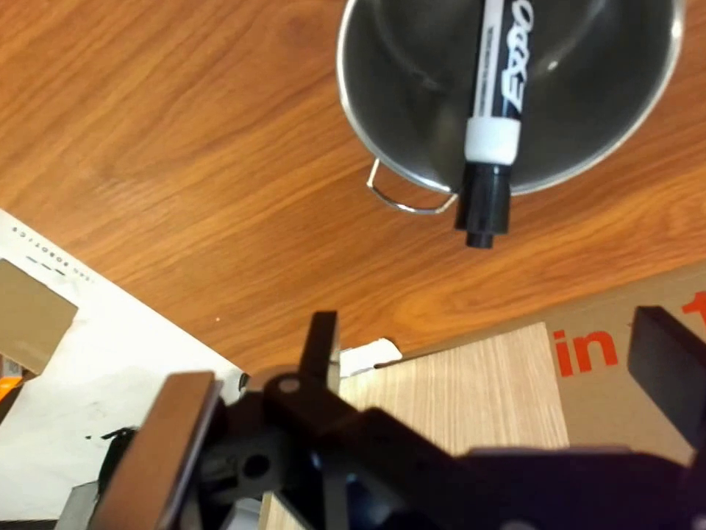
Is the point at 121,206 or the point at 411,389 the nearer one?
the point at 121,206

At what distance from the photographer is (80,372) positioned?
1806mm

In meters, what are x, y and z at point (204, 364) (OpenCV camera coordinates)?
(-0.458, 0.307, 1.712)

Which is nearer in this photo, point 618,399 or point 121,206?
point 618,399

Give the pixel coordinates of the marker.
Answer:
[493,121]

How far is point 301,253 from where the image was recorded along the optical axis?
316 millimetres

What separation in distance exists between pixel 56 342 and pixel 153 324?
242mm

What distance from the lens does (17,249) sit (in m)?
1.37

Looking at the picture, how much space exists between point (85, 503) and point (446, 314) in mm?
2955

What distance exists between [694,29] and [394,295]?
20.4 cm

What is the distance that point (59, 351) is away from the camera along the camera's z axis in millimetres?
1715

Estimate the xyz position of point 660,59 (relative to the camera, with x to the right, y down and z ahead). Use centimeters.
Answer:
(9.0, -6.0, 15.2)

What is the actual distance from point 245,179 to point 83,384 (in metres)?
1.85

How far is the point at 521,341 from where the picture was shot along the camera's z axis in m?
0.33

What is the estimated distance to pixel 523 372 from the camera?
0.32 meters

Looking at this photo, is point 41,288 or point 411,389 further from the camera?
point 41,288

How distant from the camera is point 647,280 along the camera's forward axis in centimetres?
29.6

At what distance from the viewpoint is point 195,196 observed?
0.30 m
